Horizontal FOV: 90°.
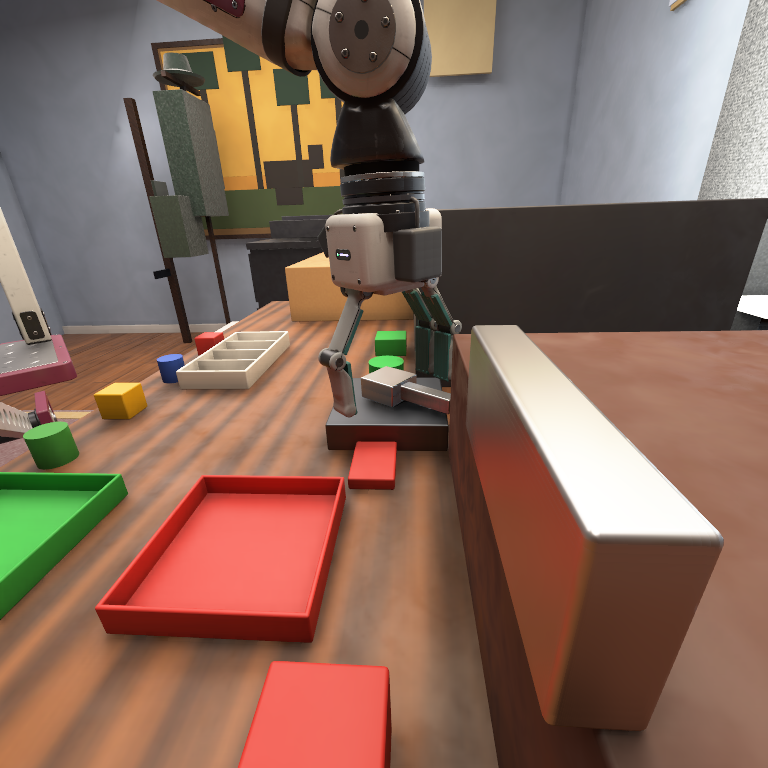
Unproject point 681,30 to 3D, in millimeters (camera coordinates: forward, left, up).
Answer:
(1776, -1370, 1628)

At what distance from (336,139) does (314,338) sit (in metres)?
0.512

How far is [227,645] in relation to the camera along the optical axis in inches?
8.35

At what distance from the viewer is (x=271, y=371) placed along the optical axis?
59.7 centimetres

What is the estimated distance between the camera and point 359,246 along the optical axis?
0.885 ft

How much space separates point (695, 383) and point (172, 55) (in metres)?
3.477

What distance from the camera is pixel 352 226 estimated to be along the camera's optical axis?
268 millimetres

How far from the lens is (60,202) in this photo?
348.4 centimetres

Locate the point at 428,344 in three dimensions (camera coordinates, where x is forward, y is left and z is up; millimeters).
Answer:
(383, -44, 39)

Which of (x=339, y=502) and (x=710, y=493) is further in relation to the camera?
(x=339, y=502)

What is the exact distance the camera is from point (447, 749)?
0.551 ft

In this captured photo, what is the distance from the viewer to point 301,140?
3084mm

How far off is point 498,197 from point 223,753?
12.062ft

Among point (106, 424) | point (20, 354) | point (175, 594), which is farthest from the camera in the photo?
point (20, 354)

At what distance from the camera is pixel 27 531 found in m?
0.290

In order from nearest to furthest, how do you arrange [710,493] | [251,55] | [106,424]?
[710,493] < [106,424] < [251,55]

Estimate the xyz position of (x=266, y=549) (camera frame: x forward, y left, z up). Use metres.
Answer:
(0.267, 0.081, -0.115)

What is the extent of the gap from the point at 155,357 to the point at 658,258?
11.500 ft

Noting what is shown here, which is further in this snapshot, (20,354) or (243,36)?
(20,354)

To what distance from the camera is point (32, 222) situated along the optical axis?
3570 millimetres

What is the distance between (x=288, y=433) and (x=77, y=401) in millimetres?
2699

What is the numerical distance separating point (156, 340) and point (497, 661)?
4.147 m

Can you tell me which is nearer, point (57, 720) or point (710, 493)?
point (710, 493)
